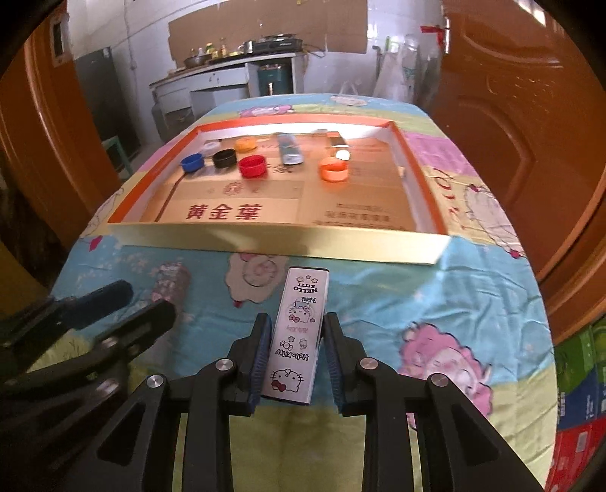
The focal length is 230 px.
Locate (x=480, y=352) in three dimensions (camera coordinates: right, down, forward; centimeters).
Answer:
(12.3, 6.3, 11.4)

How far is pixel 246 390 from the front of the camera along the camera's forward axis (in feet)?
0.231

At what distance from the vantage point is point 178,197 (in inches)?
8.81

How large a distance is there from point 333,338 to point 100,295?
14.4 centimetres

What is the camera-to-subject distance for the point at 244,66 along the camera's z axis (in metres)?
1.156

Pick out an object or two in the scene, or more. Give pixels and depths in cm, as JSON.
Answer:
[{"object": "shallow box", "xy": [242, 242], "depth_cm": 16.7}, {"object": "worktop", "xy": [474, 295], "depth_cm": 14.0}, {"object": "Hello Kitty case", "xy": [297, 333], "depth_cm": 11.4}]

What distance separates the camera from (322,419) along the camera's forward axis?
0.338 ft

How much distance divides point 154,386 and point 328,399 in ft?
0.290

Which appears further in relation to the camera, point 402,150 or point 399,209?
point 402,150

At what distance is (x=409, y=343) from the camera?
0.126 m

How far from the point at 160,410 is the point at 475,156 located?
33.60 inches

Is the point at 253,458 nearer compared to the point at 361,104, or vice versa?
the point at 253,458

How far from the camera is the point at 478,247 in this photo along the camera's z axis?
0.548 ft

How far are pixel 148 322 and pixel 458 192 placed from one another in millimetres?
308

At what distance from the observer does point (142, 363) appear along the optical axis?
0.124m

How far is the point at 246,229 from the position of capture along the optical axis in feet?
0.507

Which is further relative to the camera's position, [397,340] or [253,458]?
[397,340]

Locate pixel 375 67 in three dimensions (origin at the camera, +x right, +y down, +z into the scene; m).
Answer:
(0.621, -1.555, 1.350)
